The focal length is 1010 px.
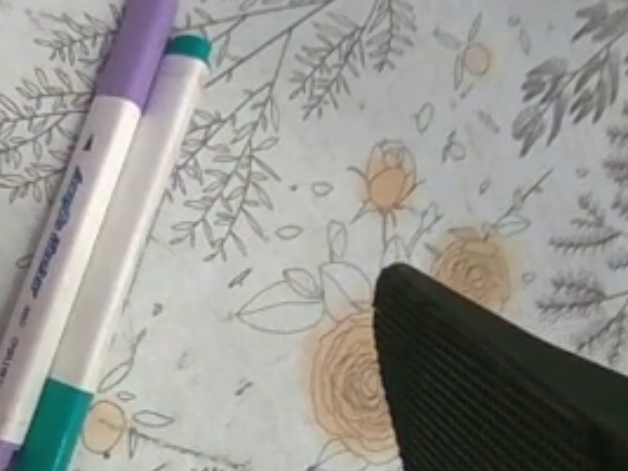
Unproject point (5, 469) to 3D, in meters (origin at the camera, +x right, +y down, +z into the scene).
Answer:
(-0.074, 0.057, 0.239)

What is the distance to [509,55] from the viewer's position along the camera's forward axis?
315 mm

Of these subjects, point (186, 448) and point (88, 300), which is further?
point (186, 448)

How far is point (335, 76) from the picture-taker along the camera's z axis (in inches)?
11.24

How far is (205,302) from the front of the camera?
0.265m

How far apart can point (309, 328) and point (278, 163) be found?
1.77 inches

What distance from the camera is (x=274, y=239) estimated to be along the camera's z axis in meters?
0.275

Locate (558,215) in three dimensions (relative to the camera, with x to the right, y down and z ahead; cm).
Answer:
(7.0, -0.7, 32.2)

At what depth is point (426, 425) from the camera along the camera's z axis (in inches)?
5.16

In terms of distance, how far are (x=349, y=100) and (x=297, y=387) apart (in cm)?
8.0

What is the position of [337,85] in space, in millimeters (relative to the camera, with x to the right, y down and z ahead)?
(6, -42, 286)

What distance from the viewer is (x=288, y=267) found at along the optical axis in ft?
0.909

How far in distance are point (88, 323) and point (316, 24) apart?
10.5cm

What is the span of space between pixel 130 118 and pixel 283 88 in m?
0.050

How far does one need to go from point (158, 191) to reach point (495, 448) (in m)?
0.153

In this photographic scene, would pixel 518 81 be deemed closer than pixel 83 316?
No

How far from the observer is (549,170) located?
0.321 metres

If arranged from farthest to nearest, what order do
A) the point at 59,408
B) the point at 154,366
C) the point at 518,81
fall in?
the point at 518,81, the point at 154,366, the point at 59,408

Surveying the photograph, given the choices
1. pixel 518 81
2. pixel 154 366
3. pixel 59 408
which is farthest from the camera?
pixel 518 81

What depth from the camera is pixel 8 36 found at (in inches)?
9.44

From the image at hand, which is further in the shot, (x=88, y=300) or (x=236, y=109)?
(x=236, y=109)

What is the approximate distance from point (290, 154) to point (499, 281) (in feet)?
0.247

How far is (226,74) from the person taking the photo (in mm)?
269
